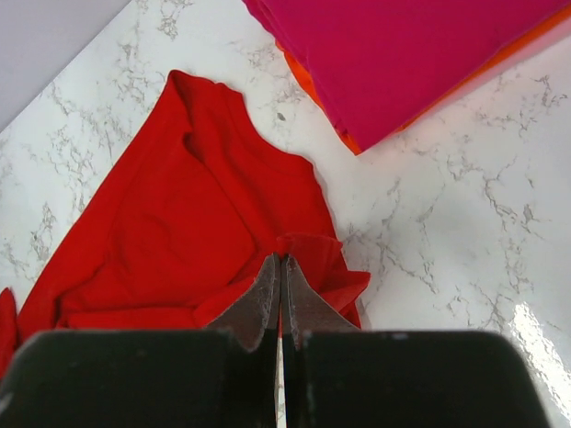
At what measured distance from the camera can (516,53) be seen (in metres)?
0.25

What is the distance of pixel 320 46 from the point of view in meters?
0.29

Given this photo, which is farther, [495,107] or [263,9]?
[263,9]

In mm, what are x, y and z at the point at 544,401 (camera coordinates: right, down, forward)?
(159, 115, 217)

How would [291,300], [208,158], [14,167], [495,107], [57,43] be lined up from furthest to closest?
1. [14,167]
2. [57,43]
3. [208,158]
4. [495,107]
5. [291,300]

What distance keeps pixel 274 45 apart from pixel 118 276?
0.32 meters

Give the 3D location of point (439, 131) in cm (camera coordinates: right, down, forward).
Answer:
(12.2, -6.5, 28.2)

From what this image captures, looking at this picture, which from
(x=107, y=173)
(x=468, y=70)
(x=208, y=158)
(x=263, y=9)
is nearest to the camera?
(x=468, y=70)

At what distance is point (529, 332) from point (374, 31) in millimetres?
235

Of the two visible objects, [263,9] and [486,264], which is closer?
[486,264]

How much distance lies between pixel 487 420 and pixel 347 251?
271 mm

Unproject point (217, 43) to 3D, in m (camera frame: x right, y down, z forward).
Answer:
(-0.081, -0.204, 0.427)

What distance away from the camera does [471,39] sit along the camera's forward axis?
234 mm

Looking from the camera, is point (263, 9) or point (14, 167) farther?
point (14, 167)

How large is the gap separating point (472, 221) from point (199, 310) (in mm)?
250

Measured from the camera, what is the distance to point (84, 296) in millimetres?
439

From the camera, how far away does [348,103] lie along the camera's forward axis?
266 mm

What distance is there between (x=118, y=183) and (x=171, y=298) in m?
0.17

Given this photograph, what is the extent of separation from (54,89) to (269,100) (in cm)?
44.4

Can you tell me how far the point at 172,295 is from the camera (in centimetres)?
37.3

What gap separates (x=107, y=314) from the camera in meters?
0.41

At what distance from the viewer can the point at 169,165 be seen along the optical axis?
0.41 metres

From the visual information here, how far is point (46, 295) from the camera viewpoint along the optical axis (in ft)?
1.55
